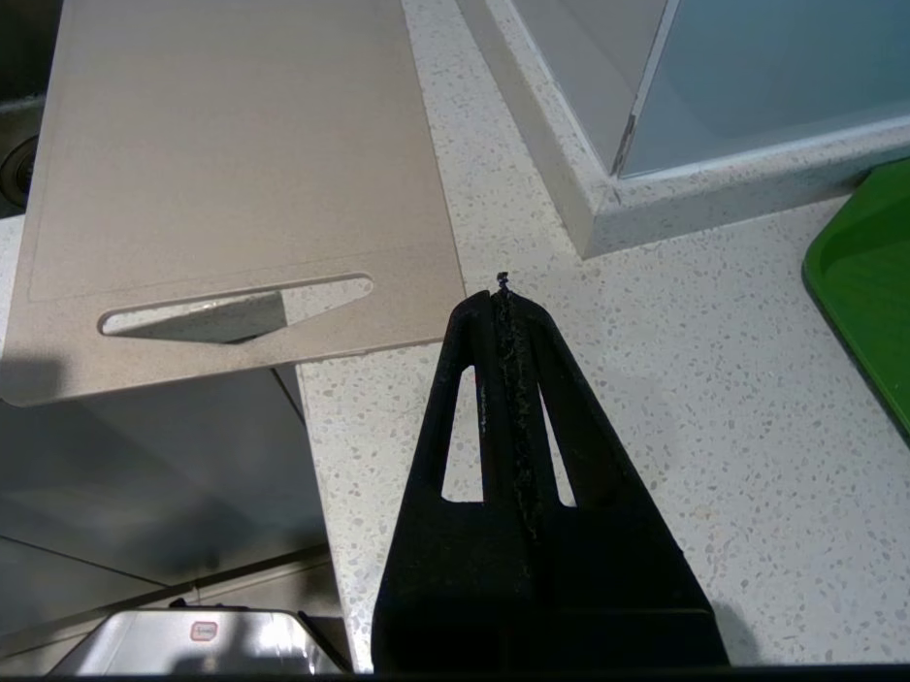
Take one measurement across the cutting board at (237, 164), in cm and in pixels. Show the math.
Actual size ≈ 26.7 cm
Edge pixels: (30, 197), (429, 134)
Size in pixels = √((429 − 30)² + (197 − 134)²) = 404 px
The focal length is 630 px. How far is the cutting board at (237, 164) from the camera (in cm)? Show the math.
Depth = focal length × actual size ÷ size in pixels = 630 × 26.7 ÷ 404 = 41.6 cm
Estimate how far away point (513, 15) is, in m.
0.419
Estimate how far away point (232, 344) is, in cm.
34.6
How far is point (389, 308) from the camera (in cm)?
34.7
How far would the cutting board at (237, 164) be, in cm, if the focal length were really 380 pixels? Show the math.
Depth = focal length × actual size ÷ size in pixels = 380 × 26.7 ÷ 404 = 25.1 cm
